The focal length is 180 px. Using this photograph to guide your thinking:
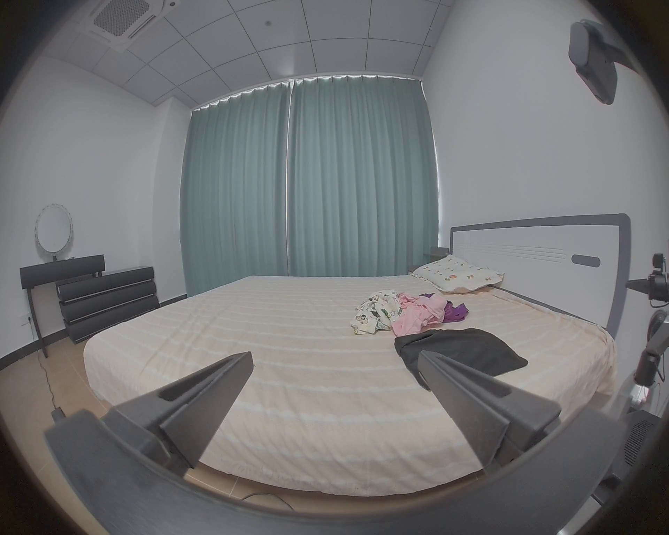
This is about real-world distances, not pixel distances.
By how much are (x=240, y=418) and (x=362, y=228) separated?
1.873m

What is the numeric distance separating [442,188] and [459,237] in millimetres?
636

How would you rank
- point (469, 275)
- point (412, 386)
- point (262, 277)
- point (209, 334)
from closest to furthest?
point (412, 386) → point (209, 334) → point (469, 275) → point (262, 277)

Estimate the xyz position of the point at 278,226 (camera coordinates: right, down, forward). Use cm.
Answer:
(-62.1, -46.7, 196.2)

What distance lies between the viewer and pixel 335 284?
135.0 cm

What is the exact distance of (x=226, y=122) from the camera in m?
1.794

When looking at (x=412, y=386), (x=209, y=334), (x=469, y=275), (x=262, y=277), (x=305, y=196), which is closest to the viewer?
(x=412, y=386)

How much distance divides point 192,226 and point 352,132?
7.702ft

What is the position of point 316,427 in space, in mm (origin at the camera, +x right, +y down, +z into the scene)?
(-29, 277, 251)

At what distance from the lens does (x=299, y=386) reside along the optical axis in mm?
352

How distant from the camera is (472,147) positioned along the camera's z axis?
1.066 meters

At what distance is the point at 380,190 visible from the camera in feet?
6.048

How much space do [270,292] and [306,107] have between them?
218.2 centimetres

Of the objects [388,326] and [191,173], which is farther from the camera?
[191,173]

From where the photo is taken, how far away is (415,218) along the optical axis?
1.879 meters

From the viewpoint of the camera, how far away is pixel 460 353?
1.243 ft

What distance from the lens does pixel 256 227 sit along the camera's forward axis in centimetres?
197.8

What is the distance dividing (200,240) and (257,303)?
185.9cm

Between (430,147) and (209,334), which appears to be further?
(430,147)

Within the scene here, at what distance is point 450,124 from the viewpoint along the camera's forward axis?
1.285 meters

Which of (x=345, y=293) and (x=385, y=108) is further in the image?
(x=385, y=108)

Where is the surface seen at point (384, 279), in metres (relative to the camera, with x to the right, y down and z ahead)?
(0.435, 0.096, 1.519)

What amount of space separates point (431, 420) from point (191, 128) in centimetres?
365.5
